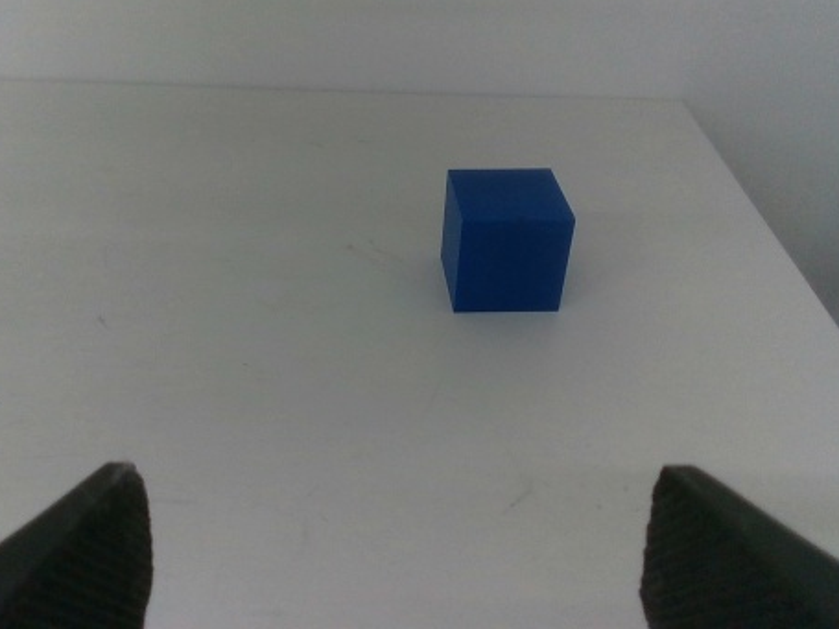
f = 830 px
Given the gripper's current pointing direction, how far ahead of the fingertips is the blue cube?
26.3 cm.

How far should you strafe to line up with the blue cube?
Right by 6.2 cm.

